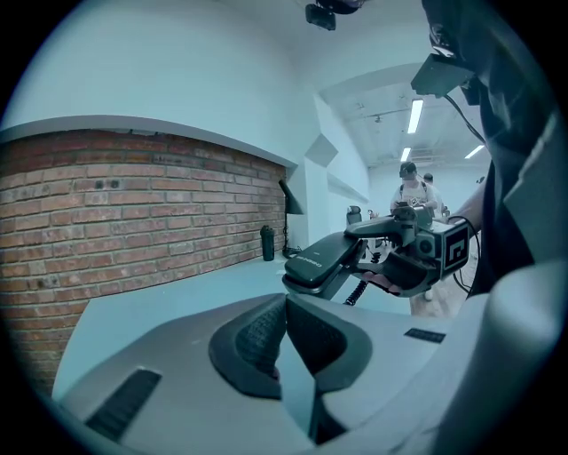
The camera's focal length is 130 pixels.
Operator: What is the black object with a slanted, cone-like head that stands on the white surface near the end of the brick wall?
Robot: A desk lamp
Operator: What is the distance between the camera and pixel (285, 233)? I need it in metres. Format: JSON
Robot: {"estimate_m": 0.91}
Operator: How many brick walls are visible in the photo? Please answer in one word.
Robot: One
Operator: The spot located at (320, 259) is how far from the camera? I need it in metres. Format: JSON
Robot: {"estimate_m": 0.13}
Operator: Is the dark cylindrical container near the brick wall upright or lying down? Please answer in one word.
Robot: Upright
